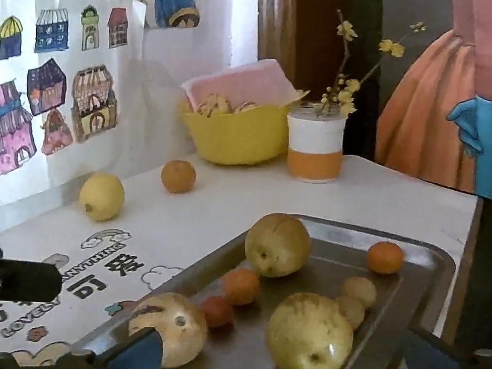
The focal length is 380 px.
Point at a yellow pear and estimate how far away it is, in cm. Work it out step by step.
Position in the image: (310, 338)
Opposite edges: (267, 321), (352, 347)
Size in pixels = sqrt((352 - 267)^2 + (347 - 321)^2) = 89 px
Actual size: about 5.0 cm
Distance = focal length * actual size / size in pixels = 380 * 5.0 / 89 = 21.3 cm
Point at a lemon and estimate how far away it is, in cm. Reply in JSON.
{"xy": [101, 197], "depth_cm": 39.7}
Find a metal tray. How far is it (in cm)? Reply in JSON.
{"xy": [425, 296], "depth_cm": 28.7}
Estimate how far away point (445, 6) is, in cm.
60.0
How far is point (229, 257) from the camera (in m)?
0.34
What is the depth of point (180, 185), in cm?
48.6
